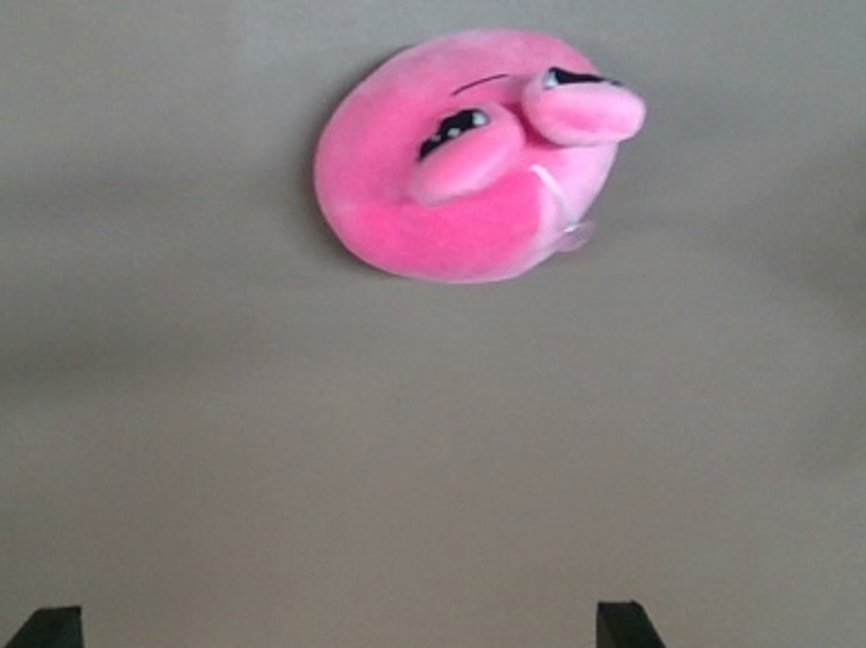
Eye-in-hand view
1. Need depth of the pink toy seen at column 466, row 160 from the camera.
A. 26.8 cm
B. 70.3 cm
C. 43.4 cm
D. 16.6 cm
C. 43.4 cm
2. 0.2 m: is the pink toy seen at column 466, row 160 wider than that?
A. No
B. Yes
A. No
